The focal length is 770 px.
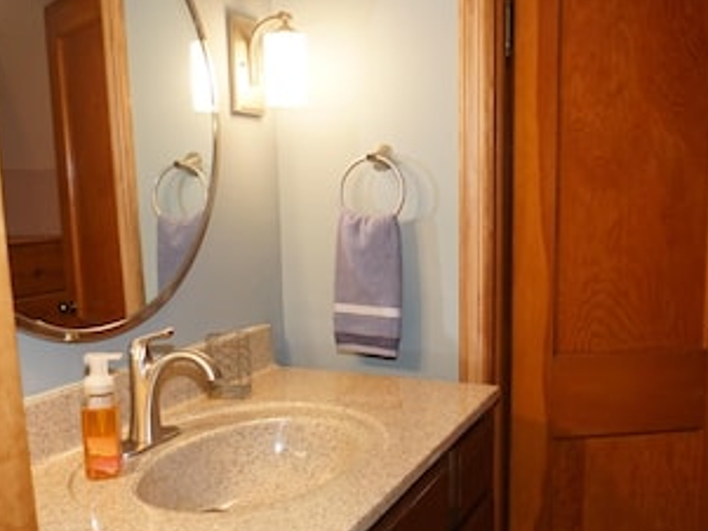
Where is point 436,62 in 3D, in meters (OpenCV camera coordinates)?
(0.19, -0.46, 1.83)

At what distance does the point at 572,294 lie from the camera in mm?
1879

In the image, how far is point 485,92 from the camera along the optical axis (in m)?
1.78

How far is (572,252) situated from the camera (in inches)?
73.6

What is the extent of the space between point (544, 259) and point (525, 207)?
0.44ft

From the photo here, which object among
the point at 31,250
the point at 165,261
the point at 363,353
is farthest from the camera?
the point at 363,353

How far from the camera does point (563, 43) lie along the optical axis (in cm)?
185

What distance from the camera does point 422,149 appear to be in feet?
6.08

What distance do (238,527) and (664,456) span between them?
133 centimetres

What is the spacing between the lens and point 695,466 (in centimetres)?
191

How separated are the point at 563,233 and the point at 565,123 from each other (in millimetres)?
261

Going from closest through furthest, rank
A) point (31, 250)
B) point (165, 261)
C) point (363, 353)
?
point (31, 250) < point (165, 261) < point (363, 353)

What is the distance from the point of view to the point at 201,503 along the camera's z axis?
1.37 m

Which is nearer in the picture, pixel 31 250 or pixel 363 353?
pixel 31 250

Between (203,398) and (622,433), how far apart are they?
1.05 meters

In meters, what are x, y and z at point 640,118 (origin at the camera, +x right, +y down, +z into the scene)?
(0.69, -0.35, 1.85)

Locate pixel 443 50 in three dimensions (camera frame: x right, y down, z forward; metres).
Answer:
(0.21, -0.49, 1.82)

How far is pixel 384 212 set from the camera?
1.89 metres

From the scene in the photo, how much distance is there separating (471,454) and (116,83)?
99cm

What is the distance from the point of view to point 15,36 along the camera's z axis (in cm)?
131

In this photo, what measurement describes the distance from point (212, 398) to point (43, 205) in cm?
53

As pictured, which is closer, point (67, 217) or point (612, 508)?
point (67, 217)
